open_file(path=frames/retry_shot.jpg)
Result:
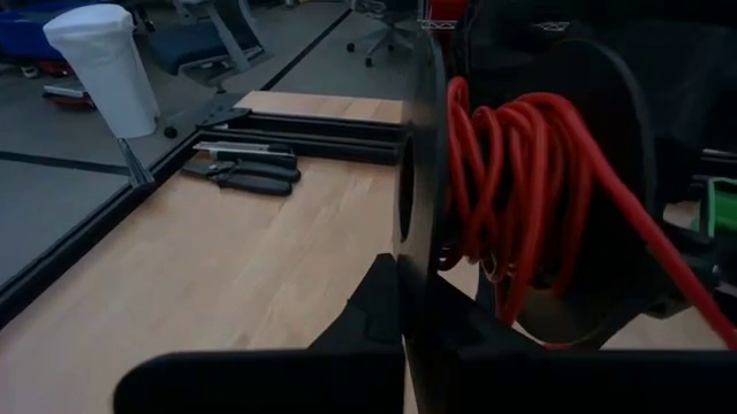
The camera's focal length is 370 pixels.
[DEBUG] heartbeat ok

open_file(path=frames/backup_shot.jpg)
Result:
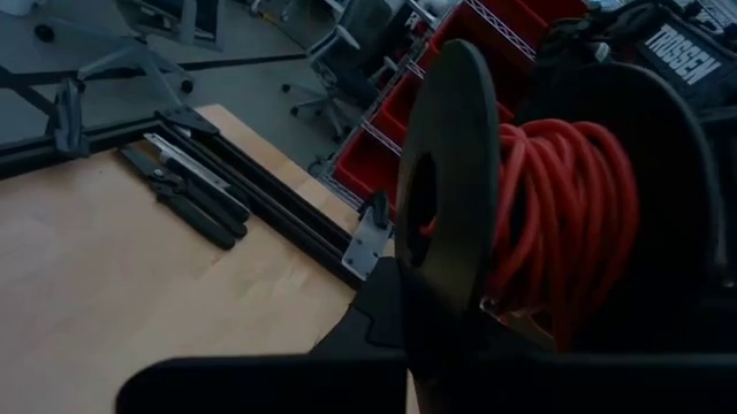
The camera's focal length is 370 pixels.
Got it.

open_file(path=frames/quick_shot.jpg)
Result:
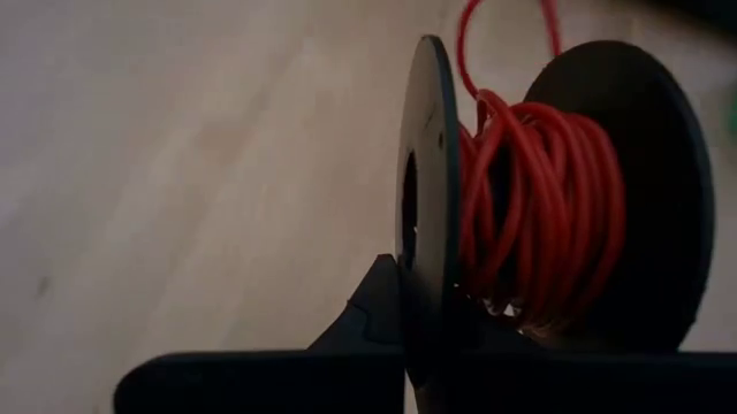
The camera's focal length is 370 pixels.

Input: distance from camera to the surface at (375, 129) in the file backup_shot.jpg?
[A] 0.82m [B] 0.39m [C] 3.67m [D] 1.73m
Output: [D] 1.73m
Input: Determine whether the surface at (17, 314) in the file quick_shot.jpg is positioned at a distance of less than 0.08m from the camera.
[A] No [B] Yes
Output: [A] No
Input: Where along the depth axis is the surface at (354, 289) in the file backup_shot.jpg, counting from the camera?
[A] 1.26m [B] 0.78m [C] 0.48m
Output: [C] 0.48m
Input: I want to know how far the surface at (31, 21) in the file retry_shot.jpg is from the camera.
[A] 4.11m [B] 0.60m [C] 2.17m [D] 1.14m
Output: [C] 2.17m
